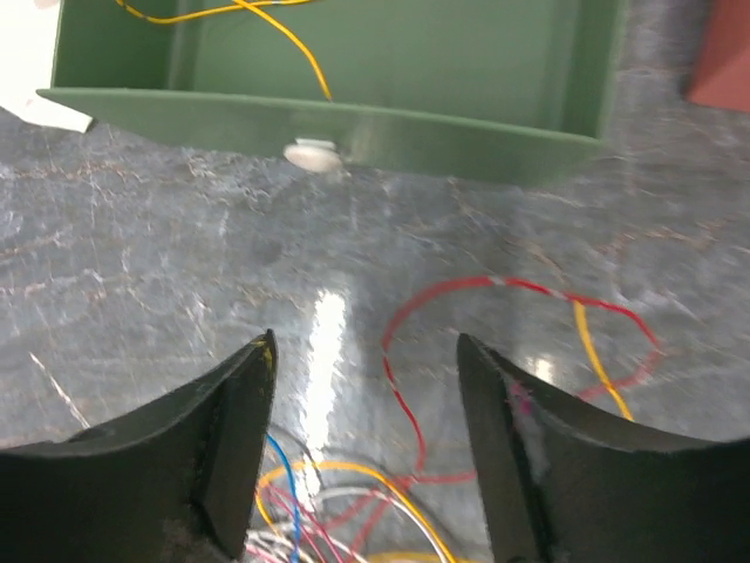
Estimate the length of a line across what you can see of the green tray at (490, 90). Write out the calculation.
Real span ≈ 17.8 cm
Opposite edges: (41, 92), (609, 92)
Apparent span = 609 − 41 = 568 px
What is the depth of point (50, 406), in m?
0.23
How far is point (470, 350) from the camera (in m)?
0.13
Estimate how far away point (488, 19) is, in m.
0.18
